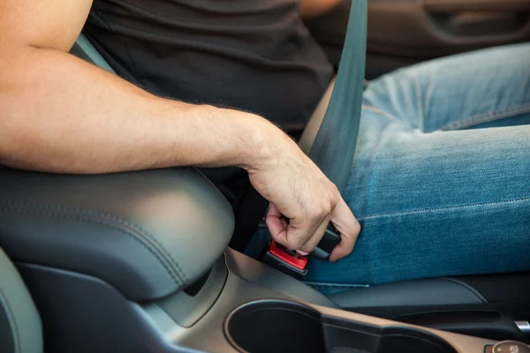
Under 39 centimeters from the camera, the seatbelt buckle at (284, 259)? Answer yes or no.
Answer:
no
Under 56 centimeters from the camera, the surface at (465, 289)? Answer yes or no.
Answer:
no
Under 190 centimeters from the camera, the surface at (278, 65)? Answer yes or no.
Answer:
yes
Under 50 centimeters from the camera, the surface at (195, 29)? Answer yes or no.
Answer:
no
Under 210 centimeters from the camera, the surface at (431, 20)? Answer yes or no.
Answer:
yes
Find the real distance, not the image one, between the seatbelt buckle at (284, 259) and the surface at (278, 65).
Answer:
21.3 centimeters
